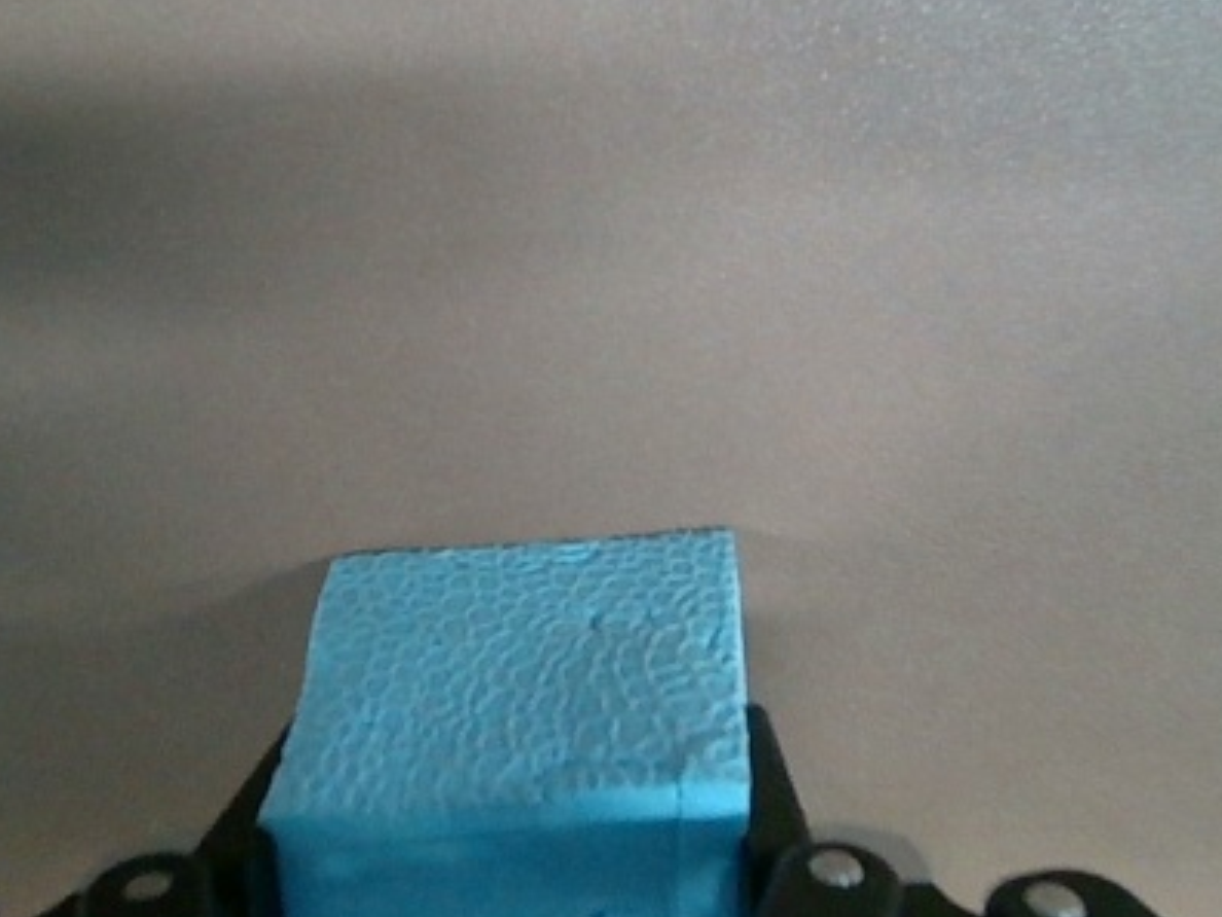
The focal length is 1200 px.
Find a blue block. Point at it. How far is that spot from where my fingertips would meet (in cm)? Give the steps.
Where the fingertips would meet: pixel (530, 754), depth ≈ 16.4 cm
Blue block: pixel (510, 801), depth ≈ 12.5 cm
Ahead = object depth − fingertip depth = 12.5 − 16.4 = -3.9 cm
Right of the fingertips ≈ 0.0 cm
Down from the fingertips ≈ -0.9 cm
Distance = √(ahead² + right² + down²) = √((-3.9)² + 0.0² + (-0.9)²) = 4.0 cm
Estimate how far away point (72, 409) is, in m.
0.17
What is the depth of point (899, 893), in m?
0.11
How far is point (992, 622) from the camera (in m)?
0.18
